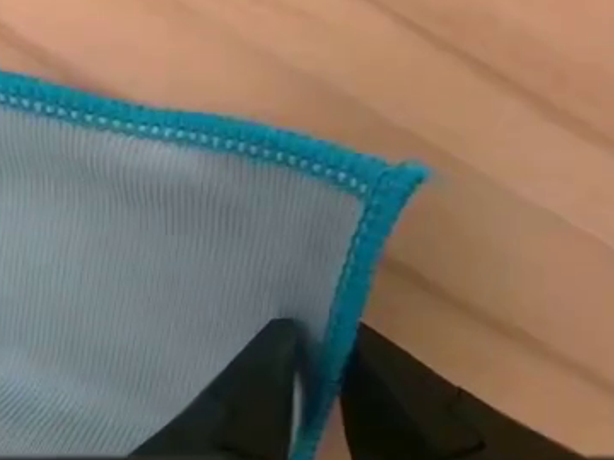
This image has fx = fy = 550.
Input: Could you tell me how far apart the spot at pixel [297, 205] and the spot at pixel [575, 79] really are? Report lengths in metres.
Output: 0.05
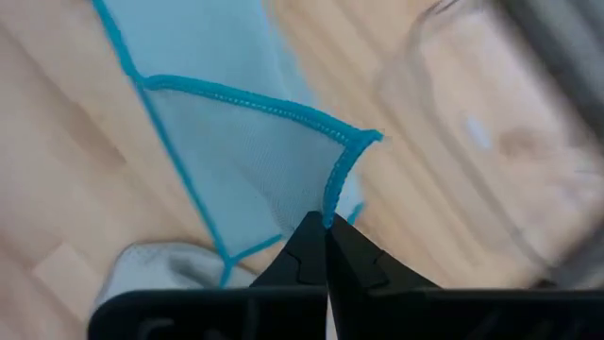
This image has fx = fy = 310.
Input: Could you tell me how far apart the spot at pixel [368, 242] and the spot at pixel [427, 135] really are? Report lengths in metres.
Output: 0.27
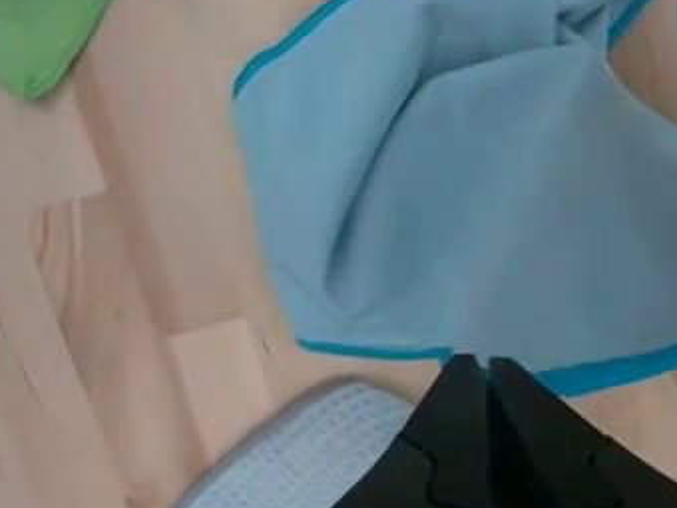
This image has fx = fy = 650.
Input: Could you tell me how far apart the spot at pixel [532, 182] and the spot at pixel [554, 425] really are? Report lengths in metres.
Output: 0.25
